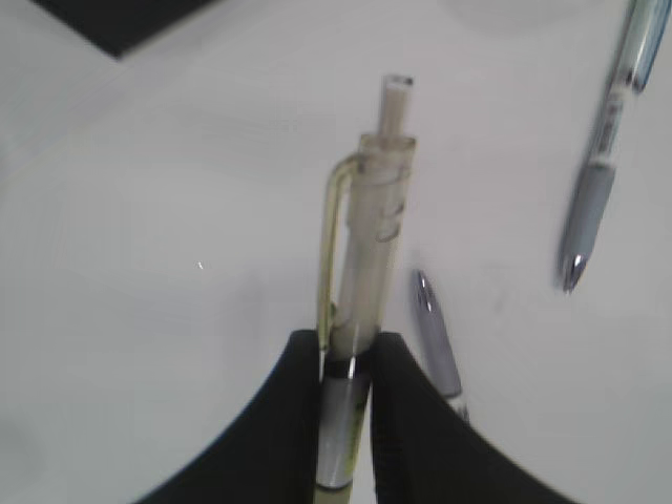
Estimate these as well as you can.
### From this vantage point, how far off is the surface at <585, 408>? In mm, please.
Approximately 241 mm.

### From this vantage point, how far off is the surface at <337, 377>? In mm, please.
Approximately 113 mm.

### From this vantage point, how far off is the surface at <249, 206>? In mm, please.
Approximately 227 mm.

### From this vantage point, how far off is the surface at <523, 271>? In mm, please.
Approximately 235 mm.

